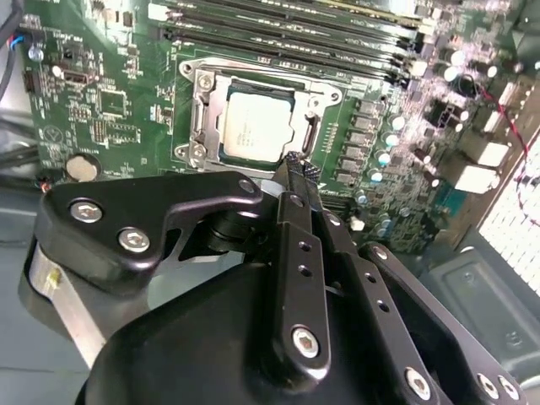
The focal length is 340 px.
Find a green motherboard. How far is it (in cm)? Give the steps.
Position in the image: (143, 88)
Edge pixels: (36, 126), (496, 126)
Apparent size = 496 − 36 = 460 px
Real size ≈ 30.0 cm
Depth = focal length × real size ÷ apparent size = 340 × 30.0 ÷ 460 = 22.2 cm
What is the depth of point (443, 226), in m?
0.251
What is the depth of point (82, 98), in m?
0.210
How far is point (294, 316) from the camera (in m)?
0.066
